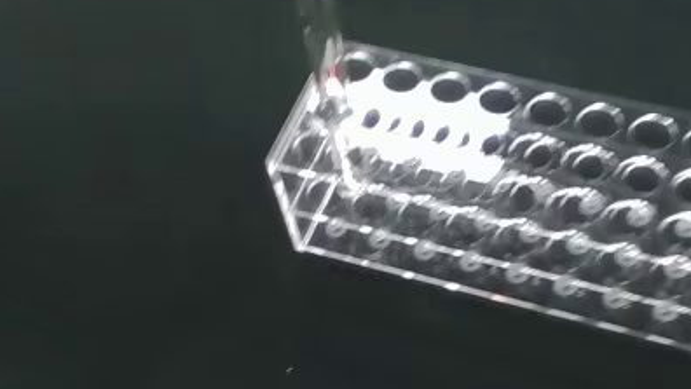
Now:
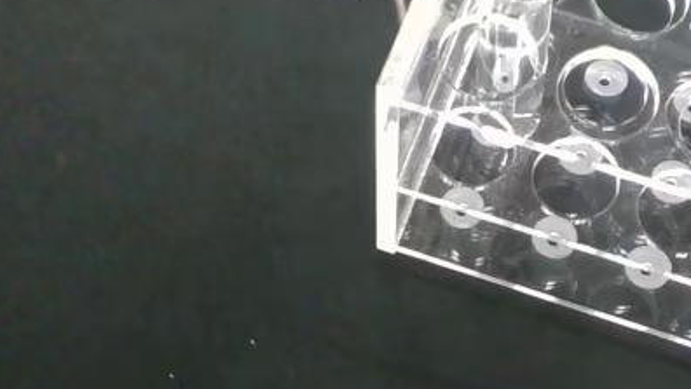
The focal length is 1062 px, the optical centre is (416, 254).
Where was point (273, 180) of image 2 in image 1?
[219, 218]
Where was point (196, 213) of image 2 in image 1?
[180, 236]
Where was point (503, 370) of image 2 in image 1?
[329, 300]
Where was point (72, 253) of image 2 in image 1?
[119, 258]
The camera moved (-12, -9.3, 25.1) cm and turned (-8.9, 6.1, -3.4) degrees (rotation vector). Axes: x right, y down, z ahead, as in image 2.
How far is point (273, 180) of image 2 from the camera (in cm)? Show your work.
Match in image 1: (219, 218)
Lens distortion: small
Without the rotation = (219, 218) rotated by (8.9, -6.1, 3.4) degrees = (102, 32)
Shift in x = 102 - 273 = -171 px
Pixels from centre = 102 - 416 = -314 px
Depth = (focal length * move right - pixels from centre * move ahead) / shift = (1062 * (-12) - (-314) * 25.1) / (-171) = (-12744 - (-7881.4)) / (-171) = -4862.6 / (-171) = 28.4 cm
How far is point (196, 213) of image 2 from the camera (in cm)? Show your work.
Match in image 1: (180, 236)
Lens distortion: small
Without the rotation = (180, 236) rotated by (8.9, -6.1, 3.4) degrees = (60, 48)
Shift in y = 48 - 213 = -165 px
Pixels from centre = 48 - 254 = -206 px
Depth = (focal length * move down - pixels from centre * move ahead) / shift = (1062 * (-9.3) - (-206) * 25.1) / (-165) = (-9876.6 - (-5170.6)) / (-165) = -4706 / (-165) = 28.5 cm
